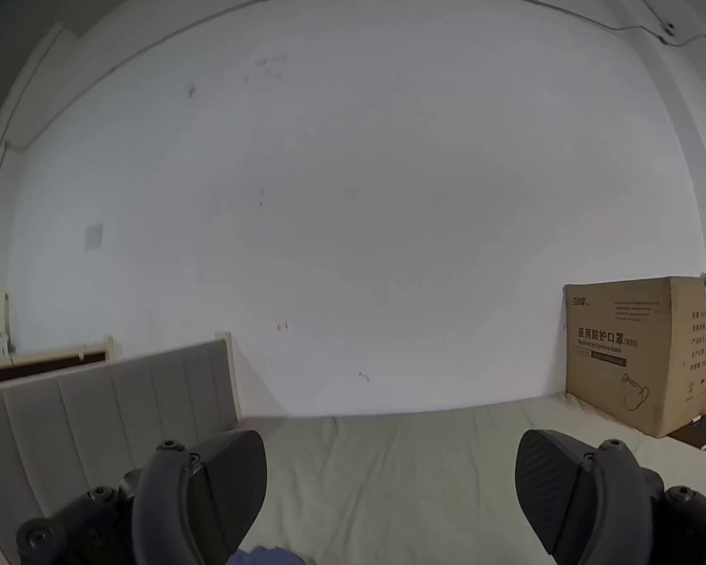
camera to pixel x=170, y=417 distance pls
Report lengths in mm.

It's about 718mm away.

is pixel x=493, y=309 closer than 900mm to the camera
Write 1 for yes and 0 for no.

0

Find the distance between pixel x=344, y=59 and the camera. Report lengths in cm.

The camera is 128.0cm from pixel x=344, y=59.

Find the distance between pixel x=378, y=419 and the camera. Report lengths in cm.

Close to 104.0cm.

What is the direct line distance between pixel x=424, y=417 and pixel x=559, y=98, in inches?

Looks like 70.2in.

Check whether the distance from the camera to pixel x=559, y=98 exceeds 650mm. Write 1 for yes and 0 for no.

1

